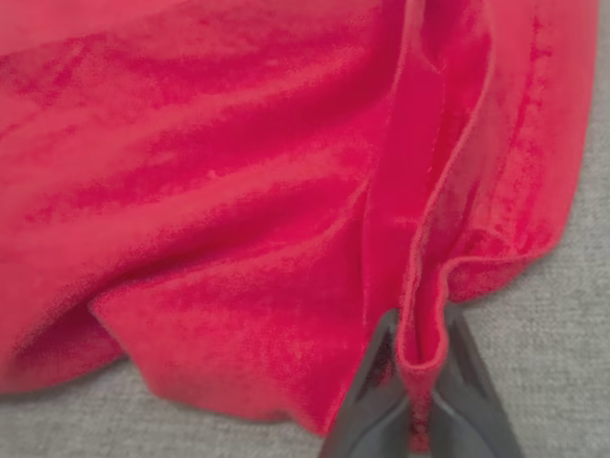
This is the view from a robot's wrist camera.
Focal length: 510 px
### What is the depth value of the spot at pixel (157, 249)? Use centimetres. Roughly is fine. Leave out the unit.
11

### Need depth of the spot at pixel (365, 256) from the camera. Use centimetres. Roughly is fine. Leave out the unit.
10

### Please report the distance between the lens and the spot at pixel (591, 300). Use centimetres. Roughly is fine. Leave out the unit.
9

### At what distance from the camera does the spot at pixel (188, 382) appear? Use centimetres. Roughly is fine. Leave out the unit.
10

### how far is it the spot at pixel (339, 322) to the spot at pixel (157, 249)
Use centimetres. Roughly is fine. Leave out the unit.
4

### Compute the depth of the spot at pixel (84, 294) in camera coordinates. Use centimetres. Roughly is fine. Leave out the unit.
11

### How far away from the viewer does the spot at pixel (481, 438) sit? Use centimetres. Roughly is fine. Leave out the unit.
6

